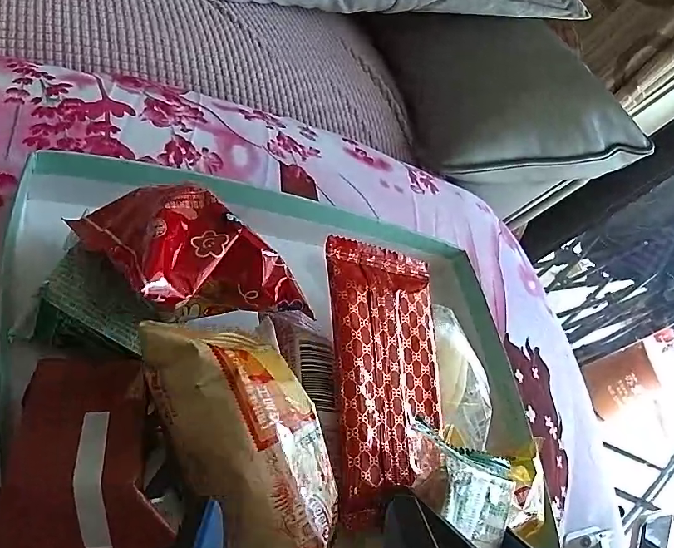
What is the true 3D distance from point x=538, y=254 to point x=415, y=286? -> 92.9 cm
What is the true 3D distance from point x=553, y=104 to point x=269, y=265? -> 46.0 cm
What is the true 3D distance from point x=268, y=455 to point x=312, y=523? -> 2.4 cm
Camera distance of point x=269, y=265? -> 18.0 cm
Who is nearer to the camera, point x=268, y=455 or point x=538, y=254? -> point x=268, y=455
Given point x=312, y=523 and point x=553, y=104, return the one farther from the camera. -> point x=553, y=104
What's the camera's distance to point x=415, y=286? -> 23.9 cm
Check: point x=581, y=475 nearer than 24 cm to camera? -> nope
